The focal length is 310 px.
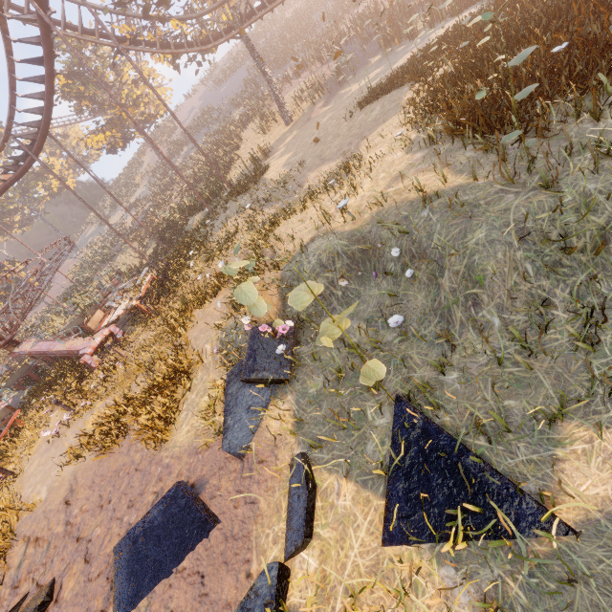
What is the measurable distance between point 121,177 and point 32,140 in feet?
168

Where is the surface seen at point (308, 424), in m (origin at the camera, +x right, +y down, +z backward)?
(0.03, 1.65, -4.28)

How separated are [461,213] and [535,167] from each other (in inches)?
34.2

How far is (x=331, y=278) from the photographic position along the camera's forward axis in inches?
226

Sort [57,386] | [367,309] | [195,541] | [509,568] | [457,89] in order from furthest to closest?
1. [57,386]
2. [457,89]
3. [367,309]
4. [195,541]
5. [509,568]

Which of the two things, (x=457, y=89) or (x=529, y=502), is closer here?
(x=529, y=502)

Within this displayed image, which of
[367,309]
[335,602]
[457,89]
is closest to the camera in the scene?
[335,602]

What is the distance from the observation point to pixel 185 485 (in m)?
4.69

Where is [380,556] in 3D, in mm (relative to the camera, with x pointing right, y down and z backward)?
(670, 2260, -2766)

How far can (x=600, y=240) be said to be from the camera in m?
3.01

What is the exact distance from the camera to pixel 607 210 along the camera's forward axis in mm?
2924

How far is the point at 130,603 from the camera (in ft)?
12.8

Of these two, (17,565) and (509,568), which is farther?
(17,565)

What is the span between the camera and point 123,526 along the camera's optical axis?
16.4 feet

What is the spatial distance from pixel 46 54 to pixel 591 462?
72.6 feet

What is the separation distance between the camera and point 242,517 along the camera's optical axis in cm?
385

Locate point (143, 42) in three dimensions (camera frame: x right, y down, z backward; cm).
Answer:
(-1083, -1761, -2045)

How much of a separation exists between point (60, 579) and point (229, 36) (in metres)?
27.8

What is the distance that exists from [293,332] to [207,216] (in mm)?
13781

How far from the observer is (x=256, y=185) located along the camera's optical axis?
15.5 m

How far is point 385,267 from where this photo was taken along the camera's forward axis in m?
4.91

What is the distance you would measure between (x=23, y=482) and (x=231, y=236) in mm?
9561

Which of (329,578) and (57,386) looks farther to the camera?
(57,386)
